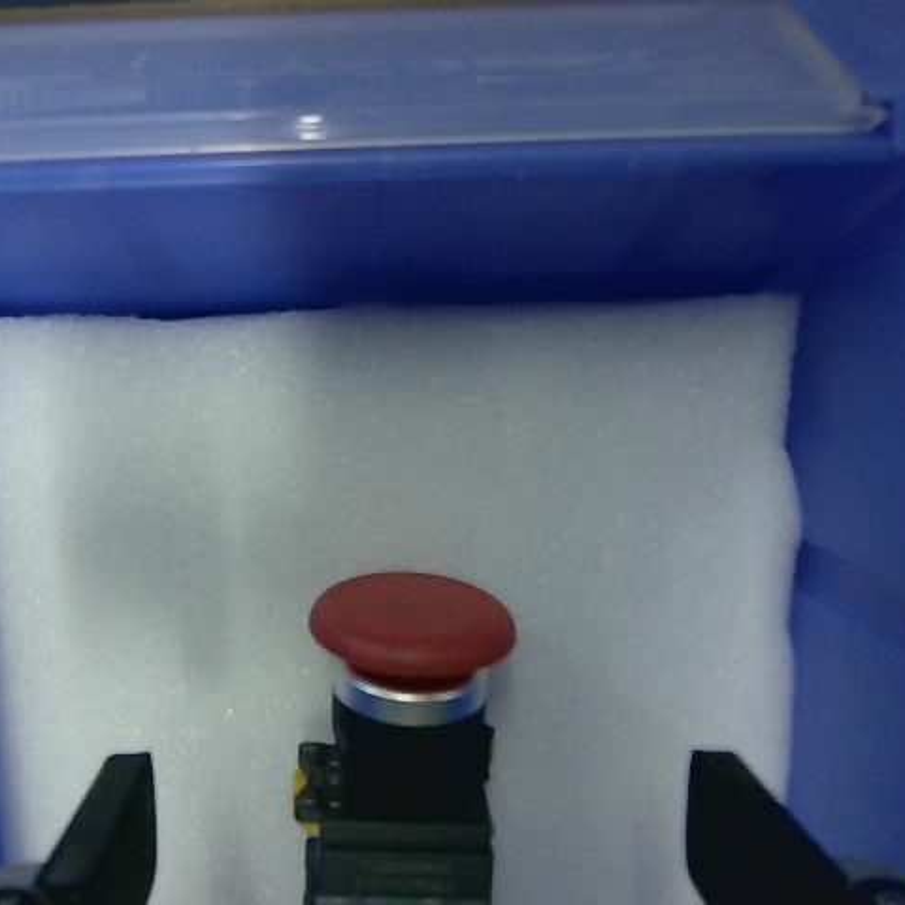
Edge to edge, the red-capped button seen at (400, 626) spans 37 mm.
